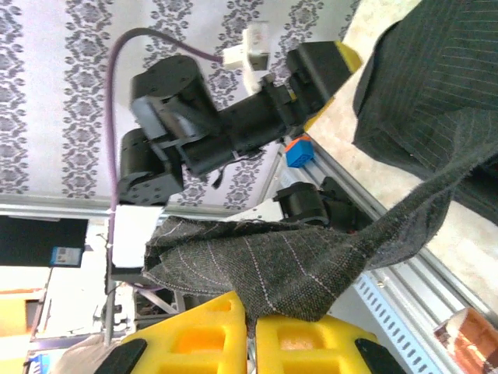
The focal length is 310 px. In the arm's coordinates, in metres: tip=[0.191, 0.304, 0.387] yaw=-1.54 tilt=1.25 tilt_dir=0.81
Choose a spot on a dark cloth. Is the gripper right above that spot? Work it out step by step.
Dark cloth: pixel (288, 269)
Spot straight below the gripper: right of the image
Error right in the image ~ 0.016 m, ignoring height (the point only appears left of the landing spot because of the viewpoint)
Error up in the image ~ 0.011 m
Image right, in the arm's axes = (cos(yaw), sin(yaw)) = (cos(-1.54), sin(-1.54)) = (0.031, -1.000)
Image up, in the arm's axes = (-sin(yaw), cos(yaw)) = (1.000, 0.031)
Move = error right * image right + error up * image up = 0.016 * (0.031, -1.000) + 0.011 * (1.000, 0.031) = (0.011, -0.016) m
New position = tip + move = (0.191, 0.304) + (0.011, -0.016) = (0.202, 0.288) m
Length of the move = sqrt(0.011**2 + (-0.016)**2) = 0.019 m
Lined up (within 0.02 m)? 0.019 < 0.02, so yes
